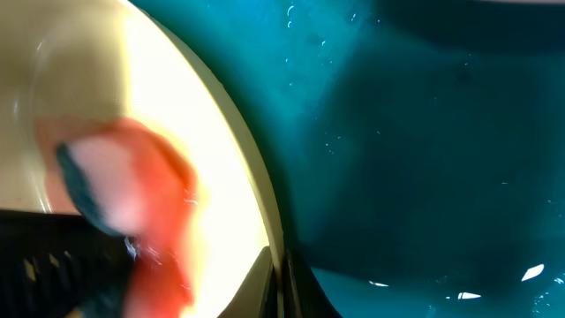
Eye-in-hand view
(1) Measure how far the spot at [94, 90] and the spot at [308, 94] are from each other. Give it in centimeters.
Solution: Around 9.9 cm.
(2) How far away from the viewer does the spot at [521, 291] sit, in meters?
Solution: Somewhere near 0.074 m.
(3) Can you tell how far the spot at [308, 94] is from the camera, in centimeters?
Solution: Approximately 8.6 cm.
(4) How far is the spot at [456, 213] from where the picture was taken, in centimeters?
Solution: Roughly 7.6 cm.
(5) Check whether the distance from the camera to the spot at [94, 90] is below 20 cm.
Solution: Yes
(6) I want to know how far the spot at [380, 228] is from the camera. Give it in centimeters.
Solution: Roughly 8.6 cm.
